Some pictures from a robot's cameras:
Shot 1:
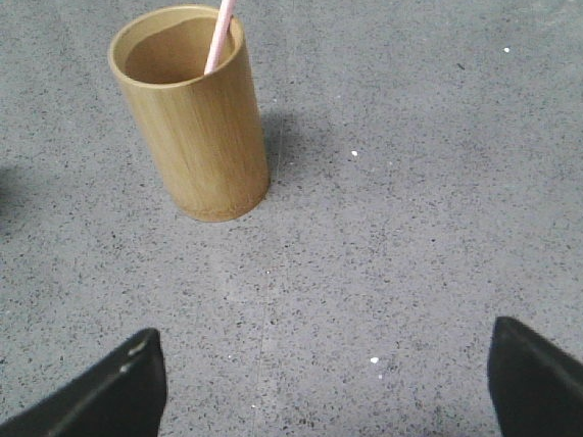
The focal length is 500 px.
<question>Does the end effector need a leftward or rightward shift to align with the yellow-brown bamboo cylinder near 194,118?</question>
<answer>left</answer>
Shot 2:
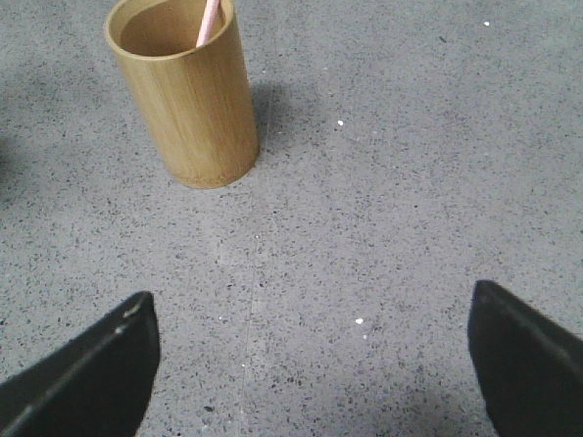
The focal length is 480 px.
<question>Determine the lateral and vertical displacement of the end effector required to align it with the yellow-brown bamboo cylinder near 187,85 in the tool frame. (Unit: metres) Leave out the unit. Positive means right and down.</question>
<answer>-0.079, -0.028</answer>
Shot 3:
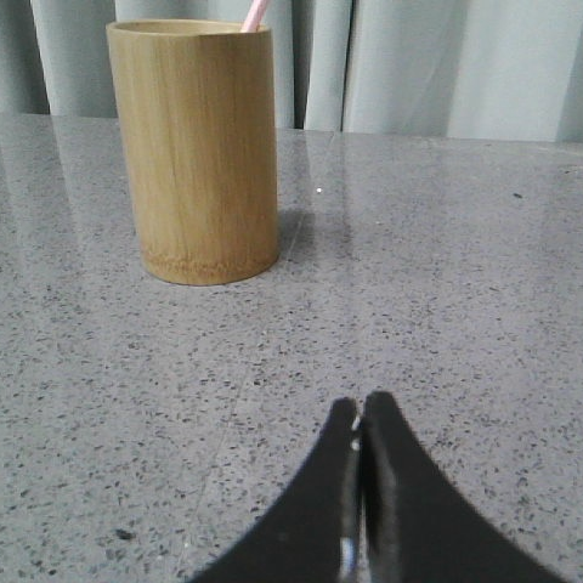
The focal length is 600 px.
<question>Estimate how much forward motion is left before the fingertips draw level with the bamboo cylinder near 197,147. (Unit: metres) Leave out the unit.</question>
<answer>0.198</answer>
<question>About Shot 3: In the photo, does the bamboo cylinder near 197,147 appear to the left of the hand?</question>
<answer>Yes.</answer>
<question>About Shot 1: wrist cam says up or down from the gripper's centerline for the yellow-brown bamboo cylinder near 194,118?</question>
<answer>up</answer>
